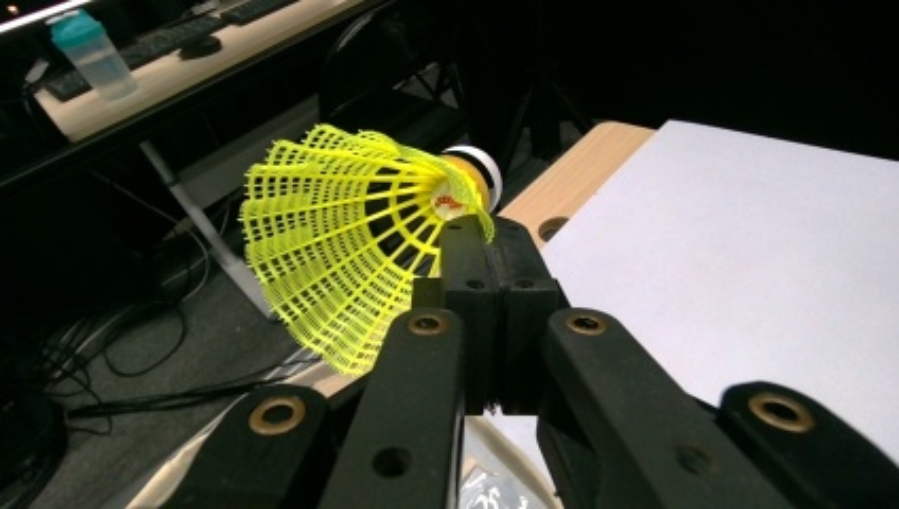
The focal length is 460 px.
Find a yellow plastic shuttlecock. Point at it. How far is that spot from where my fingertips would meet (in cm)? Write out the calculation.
Where the fingertips would meet: at (490, 262), depth ≈ 11.2 cm
Yellow plastic shuttlecock: at (355, 196), depth ≈ 15.7 cm
Ahead = object depth − fingertip depth = 15.7 − 11.2 = 4.5 cm
Right of the fingertips ≈ -4.2 cm
Down from the fingertips ≈ -2.2 cm
Straight-line distance = √(ahead² + right² + down²) = √(4.5² + (-4.2)² + (-2.2)²) = 6.5 cm
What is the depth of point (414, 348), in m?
0.070
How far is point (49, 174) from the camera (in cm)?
73.0
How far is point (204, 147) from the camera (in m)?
1.439
